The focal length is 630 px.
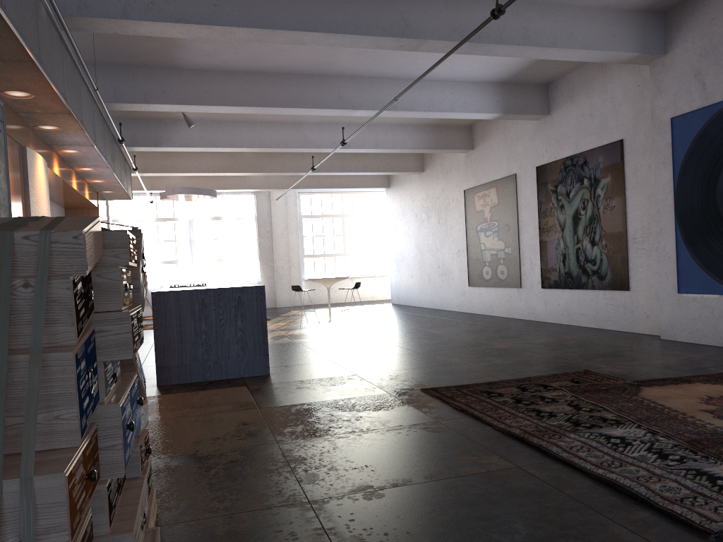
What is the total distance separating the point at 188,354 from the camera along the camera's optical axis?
6.45 metres

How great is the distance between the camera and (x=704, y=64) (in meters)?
7.00

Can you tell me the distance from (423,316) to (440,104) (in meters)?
5.07

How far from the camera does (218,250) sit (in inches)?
783

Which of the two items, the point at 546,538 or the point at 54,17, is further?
the point at 54,17

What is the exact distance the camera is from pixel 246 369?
6624mm

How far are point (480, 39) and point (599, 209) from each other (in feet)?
11.9

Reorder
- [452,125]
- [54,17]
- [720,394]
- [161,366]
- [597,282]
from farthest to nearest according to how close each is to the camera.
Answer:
[452,125]
[597,282]
[161,366]
[54,17]
[720,394]

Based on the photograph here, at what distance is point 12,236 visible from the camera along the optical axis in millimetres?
1543

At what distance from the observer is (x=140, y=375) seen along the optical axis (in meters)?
2.81

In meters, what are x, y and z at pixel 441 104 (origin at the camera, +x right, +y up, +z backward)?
(0.83, 2.81, -9.78)

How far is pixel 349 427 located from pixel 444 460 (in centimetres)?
101

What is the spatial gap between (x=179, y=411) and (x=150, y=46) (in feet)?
16.2

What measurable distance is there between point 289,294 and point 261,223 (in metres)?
2.47

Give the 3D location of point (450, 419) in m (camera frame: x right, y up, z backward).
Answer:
(0.44, -0.94, -4.34)

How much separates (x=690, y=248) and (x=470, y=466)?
17.3 feet

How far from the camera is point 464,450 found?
11.8ft

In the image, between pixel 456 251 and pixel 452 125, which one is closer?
pixel 452 125

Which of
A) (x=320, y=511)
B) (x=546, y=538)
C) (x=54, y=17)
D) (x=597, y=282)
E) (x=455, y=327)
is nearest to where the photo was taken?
(x=546, y=538)

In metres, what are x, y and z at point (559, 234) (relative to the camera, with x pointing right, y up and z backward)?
(2.82, 0.82, -10.29)

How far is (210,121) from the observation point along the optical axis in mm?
11522

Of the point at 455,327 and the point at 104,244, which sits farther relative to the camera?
the point at 455,327

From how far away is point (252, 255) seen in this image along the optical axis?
20029 mm
